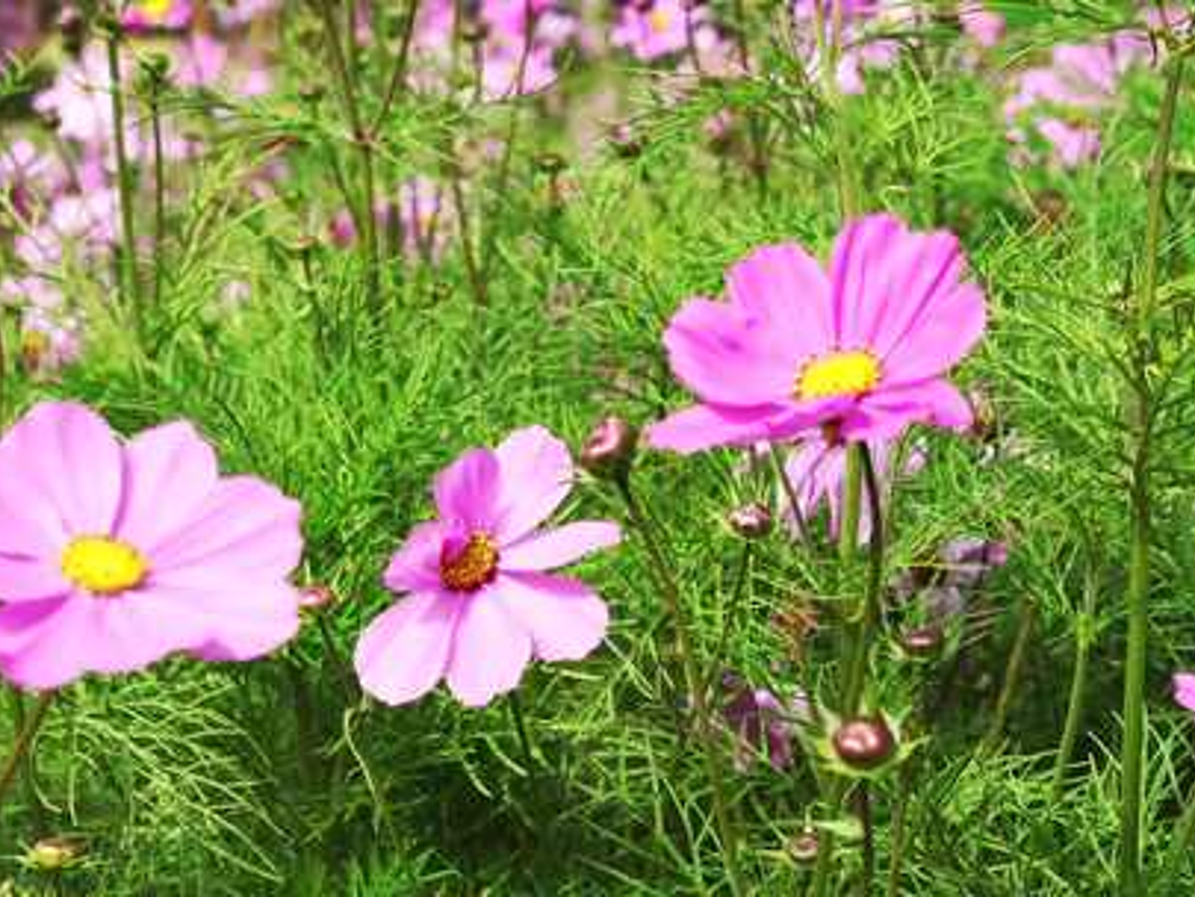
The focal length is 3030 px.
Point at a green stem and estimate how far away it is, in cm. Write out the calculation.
Pixel: (122, 181)
Edges: (113, 30), (137, 323)
Size in the image = √((137 - 113)² + (323 - 30)²) = 294 px
Actual size ≈ 8.4 cm
Distance = focal length × actual size / size in the image = 3030 × 8.4 / 294 = 86.6 cm
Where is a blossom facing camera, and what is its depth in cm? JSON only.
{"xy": [104, 547], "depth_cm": 55.1}
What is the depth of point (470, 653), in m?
0.603
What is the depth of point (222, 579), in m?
0.550
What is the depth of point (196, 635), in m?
0.525
